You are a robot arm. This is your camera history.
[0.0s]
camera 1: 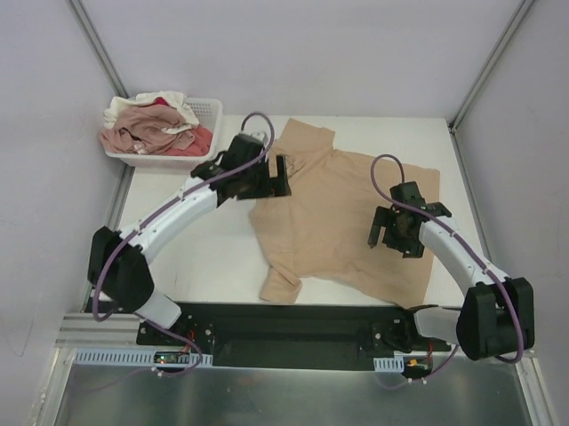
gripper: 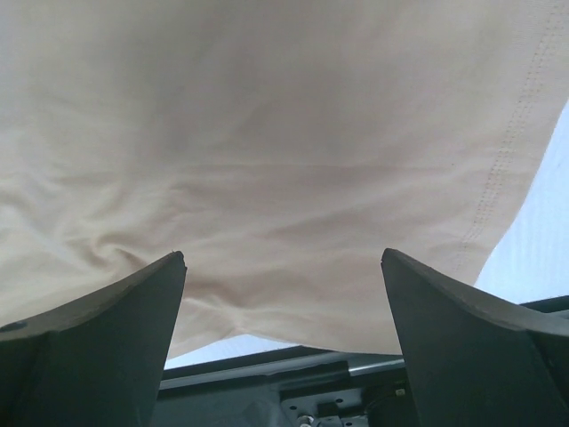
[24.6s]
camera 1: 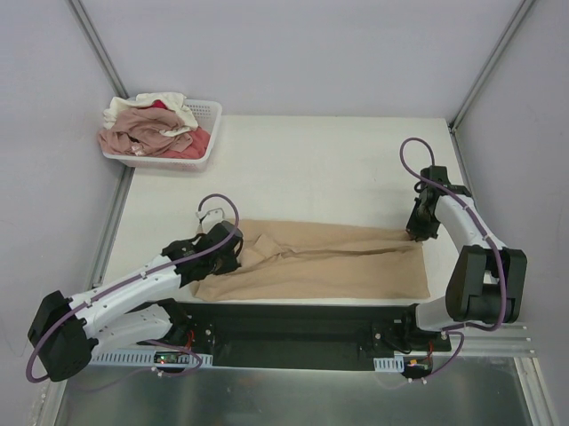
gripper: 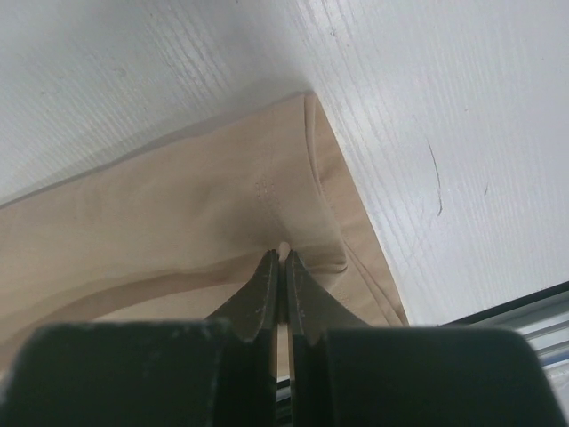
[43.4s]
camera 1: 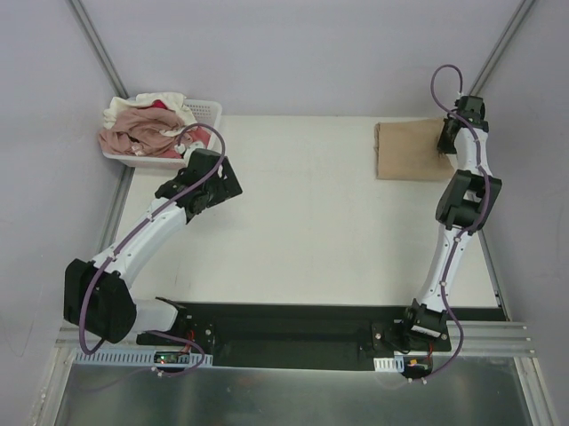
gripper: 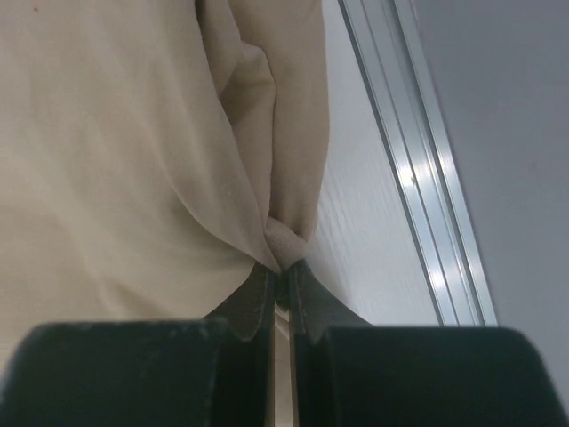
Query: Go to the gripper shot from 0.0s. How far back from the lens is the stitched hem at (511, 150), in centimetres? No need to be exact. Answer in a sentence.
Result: The range from the camera to the stitched hem at (511, 150) is 17 cm.
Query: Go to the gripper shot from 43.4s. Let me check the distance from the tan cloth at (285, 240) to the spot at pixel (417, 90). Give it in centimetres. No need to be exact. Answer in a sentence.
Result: In the real scene, the tan cloth at (285, 240) and the spot at pixel (417, 90) are separated by 14 cm, point to point.
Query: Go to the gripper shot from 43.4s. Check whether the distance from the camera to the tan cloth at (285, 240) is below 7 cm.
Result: nope
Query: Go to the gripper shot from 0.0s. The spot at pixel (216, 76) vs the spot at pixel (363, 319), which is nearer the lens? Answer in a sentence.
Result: Comparing how far the spot at pixel (216, 76) and the spot at pixel (363, 319) are from the camera, the nearer is the spot at pixel (216, 76).
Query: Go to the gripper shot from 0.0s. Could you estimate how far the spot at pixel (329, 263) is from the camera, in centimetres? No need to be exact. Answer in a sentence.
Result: The distance between the lens and the spot at pixel (329, 263) is 22 cm.
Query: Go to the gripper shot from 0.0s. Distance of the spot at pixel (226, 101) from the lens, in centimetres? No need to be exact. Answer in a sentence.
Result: The depth of the spot at pixel (226, 101) is 16 cm.
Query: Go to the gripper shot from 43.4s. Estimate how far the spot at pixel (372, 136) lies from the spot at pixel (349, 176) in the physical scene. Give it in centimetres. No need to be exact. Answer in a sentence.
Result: As the crow flies, the spot at pixel (349, 176) to the spot at pixel (372, 136) is 3 cm.
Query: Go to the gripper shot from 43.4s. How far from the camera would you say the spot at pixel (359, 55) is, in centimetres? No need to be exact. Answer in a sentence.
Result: The spot at pixel (359, 55) sits 22 cm from the camera.
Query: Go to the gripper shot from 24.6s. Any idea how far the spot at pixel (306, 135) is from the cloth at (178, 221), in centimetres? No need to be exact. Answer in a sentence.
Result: The actual distance between the spot at pixel (306, 135) and the cloth at (178, 221) is close to 8 cm.
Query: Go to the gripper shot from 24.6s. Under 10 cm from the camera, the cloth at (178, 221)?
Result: nope
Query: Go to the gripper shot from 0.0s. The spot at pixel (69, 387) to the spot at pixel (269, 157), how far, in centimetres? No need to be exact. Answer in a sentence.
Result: In the real scene, the spot at pixel (69, 387) and the spot at pixel (269, 157) are separated by 13 cm, point to point.
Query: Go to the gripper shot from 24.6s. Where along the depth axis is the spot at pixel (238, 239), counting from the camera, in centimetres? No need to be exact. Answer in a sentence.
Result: The spot at pixel (238, 239) appears at a camera distance of 19 cm.
